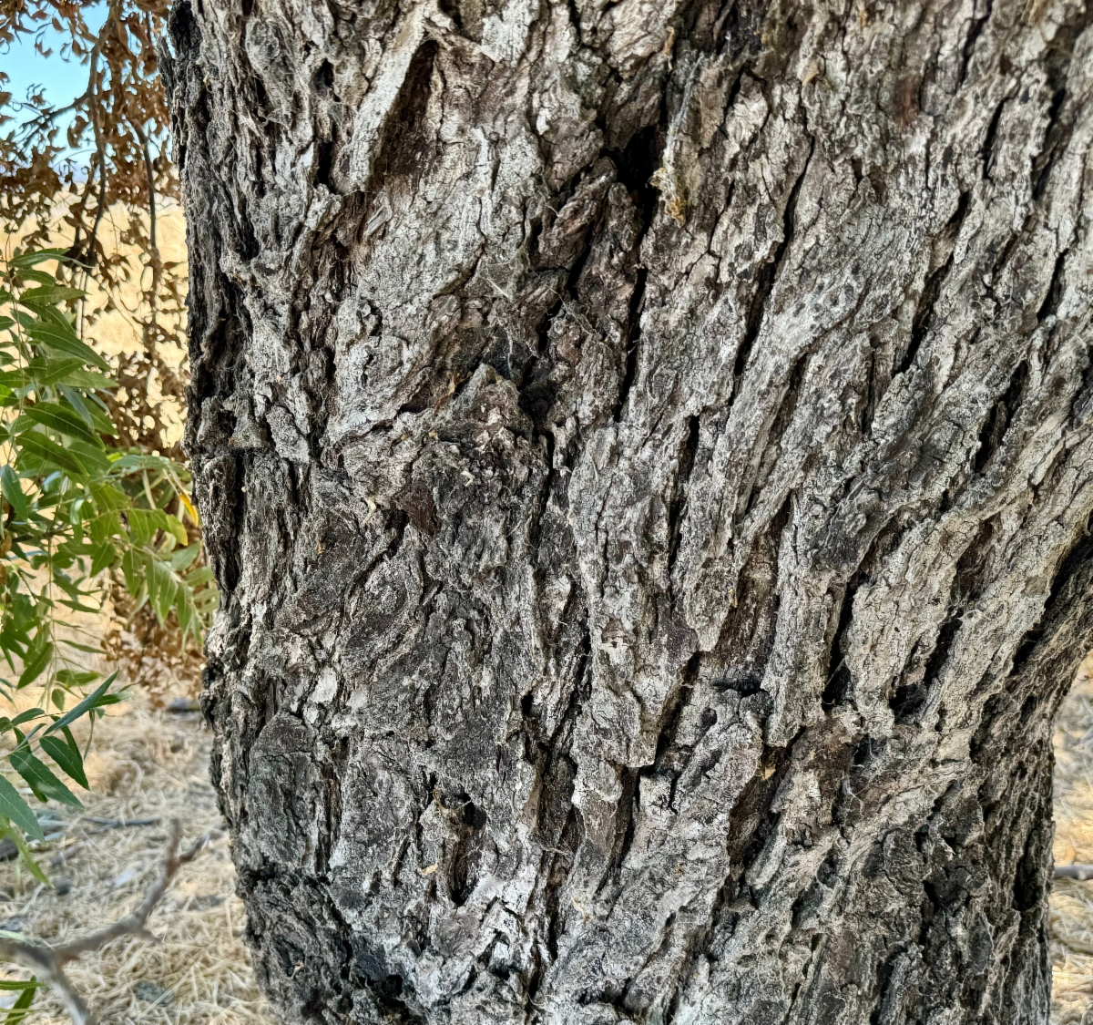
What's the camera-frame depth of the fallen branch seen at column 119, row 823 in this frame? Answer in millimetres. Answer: 2905 mm
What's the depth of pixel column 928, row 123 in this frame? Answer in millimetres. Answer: 1262 mm
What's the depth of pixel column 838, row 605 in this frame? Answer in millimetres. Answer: 1426 mm
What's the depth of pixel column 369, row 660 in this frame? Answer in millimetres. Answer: 1567 mm
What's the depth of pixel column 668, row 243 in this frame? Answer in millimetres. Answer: 1353 mm
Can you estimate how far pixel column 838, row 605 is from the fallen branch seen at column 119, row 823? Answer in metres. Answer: 2.004 m
